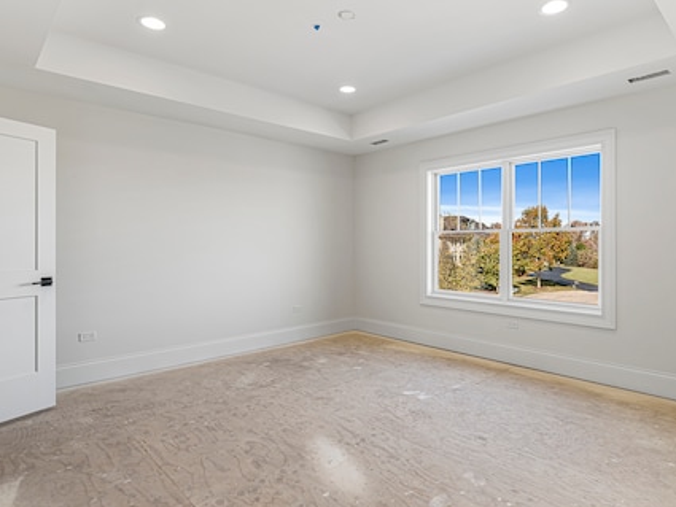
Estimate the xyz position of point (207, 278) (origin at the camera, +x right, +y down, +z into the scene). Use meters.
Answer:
(-1.43, 0.27, 5.07)

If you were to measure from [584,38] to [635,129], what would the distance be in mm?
960

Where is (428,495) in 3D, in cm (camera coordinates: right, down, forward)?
(46, 122, 233)

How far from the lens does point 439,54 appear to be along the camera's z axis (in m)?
3.81

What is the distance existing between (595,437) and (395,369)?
1956 millimetres

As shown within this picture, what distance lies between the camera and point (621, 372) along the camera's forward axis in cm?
391

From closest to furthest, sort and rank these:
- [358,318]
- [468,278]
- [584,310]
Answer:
[584,310], [468,278], [358,318]

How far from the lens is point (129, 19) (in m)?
3.28

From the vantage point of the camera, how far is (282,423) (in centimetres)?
327

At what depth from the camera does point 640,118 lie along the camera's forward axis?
375cm

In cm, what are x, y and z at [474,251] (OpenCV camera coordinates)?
(163, -3, 530)

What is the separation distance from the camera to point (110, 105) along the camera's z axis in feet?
14.1

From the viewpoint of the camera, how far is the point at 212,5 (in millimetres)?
3072

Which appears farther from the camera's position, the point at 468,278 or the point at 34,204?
the point at 468,278

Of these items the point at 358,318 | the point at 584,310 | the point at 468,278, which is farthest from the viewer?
the point at 358,318

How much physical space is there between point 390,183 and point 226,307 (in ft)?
8.60

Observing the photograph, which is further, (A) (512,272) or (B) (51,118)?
(A) (512,272)

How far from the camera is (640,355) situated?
3812mm

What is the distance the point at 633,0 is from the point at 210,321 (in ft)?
15.5

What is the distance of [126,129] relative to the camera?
4447 millimetres

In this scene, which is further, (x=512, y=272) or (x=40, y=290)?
(x=512, y=272)

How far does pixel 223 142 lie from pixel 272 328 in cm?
229

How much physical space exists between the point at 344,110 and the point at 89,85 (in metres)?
2.72
